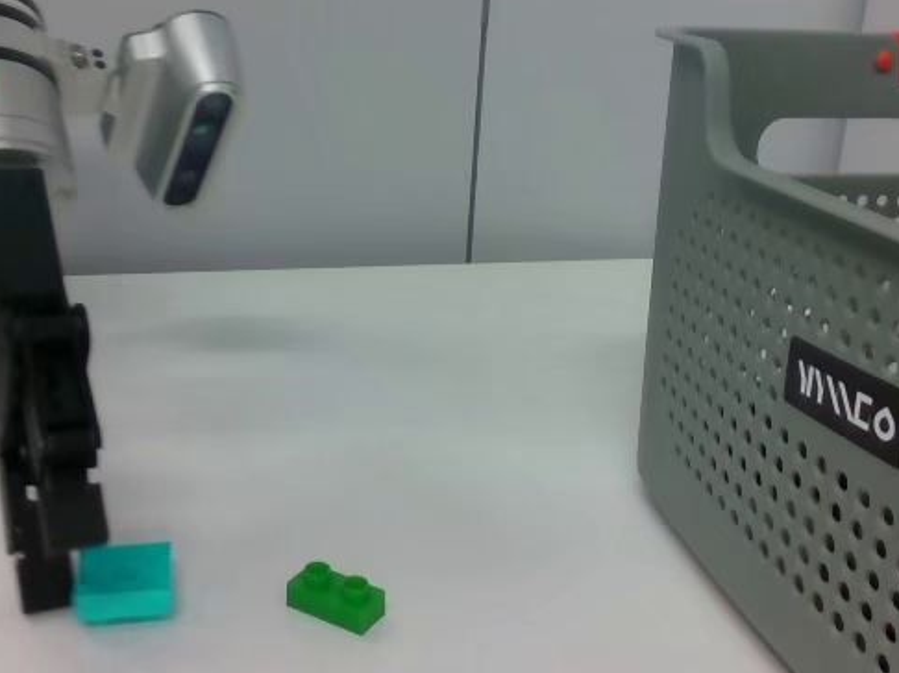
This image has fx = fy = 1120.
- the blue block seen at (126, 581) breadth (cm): 3
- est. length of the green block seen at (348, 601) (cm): 4
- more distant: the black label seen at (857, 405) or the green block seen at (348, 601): green block
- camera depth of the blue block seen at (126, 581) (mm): 392
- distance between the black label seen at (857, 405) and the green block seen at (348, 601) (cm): 18
